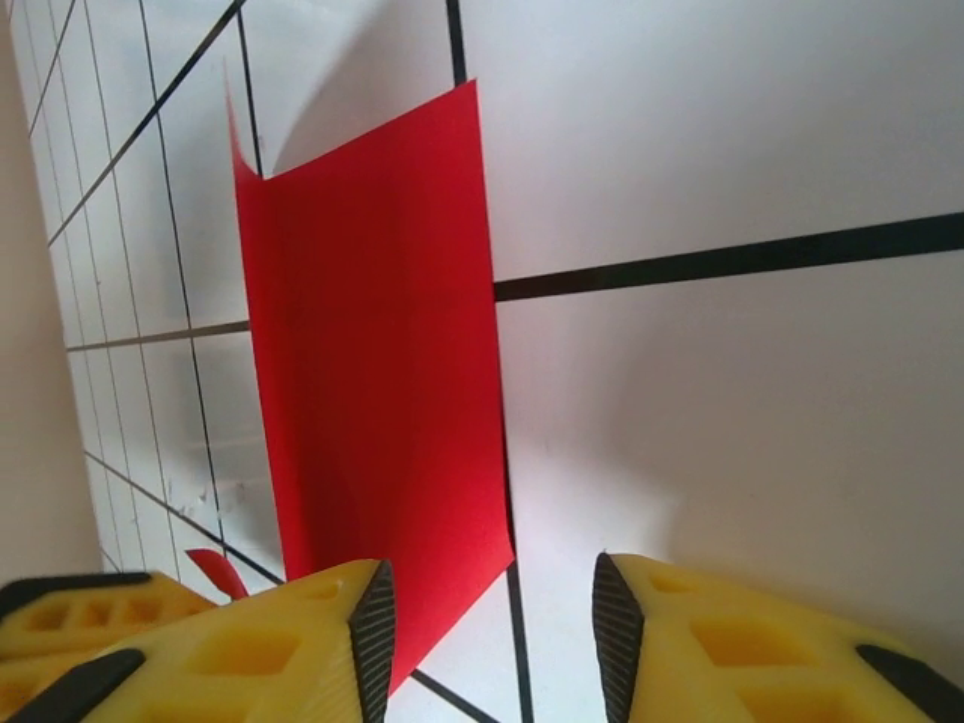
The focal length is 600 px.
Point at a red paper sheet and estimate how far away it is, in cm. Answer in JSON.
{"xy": [366, 240], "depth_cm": 14.7}
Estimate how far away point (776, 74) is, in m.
0.074
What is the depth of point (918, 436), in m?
0.069
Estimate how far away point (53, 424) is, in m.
0.590
